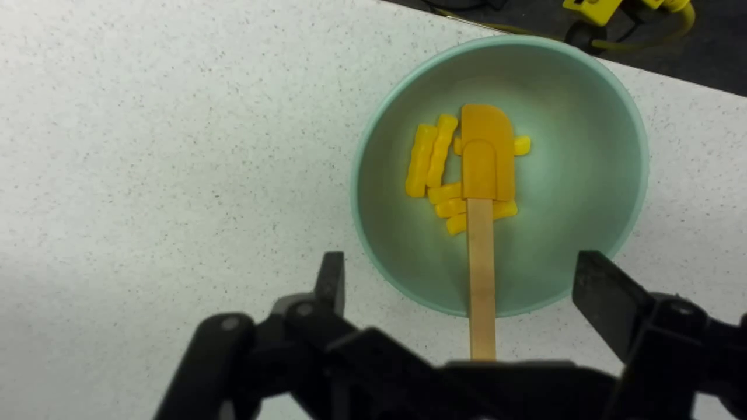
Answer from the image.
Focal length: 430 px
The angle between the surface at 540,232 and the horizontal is 66°.
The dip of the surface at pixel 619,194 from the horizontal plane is 83°.
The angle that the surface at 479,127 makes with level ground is 24°.
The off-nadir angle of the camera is 19°.
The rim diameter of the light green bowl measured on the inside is 0.159 meters.
